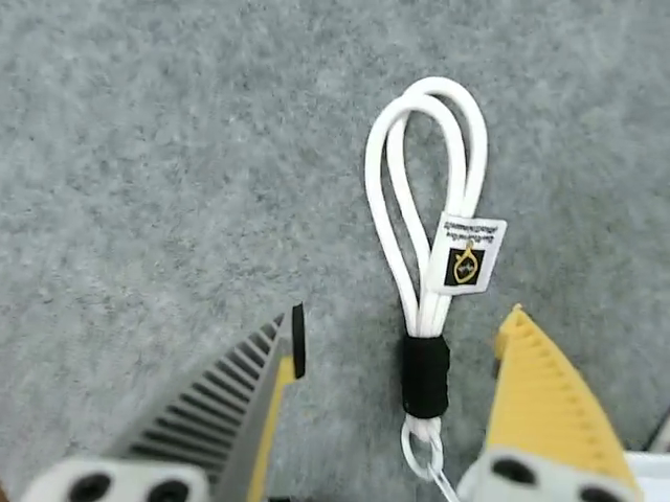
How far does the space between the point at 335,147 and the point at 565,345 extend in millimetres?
118

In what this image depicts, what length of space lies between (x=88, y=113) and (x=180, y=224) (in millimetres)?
47

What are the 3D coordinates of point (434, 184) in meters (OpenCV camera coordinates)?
(0.040, -0.022, 0.171)

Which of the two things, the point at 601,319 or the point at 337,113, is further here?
the point at 601,319

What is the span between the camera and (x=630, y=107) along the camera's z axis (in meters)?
0.170

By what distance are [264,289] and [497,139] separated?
9.9 centimetres

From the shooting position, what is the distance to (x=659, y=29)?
0.541ft

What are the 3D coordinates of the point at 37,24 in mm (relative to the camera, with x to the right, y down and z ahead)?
(-92, -71, 153)

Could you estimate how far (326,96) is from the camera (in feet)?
0.536

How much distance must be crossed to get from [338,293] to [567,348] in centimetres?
9.3

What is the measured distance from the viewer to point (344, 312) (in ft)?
0.584

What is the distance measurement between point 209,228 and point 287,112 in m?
0.049

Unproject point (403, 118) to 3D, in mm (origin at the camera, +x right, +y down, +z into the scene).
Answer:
(27, -42, 159)

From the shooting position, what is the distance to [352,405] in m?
0.185

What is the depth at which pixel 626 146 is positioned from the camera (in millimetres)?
172

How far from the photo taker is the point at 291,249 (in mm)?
172

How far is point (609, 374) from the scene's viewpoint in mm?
190

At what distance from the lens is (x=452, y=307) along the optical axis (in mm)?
181

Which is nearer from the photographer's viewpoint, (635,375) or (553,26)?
(553,26)

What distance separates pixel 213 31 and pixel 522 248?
13.3cm
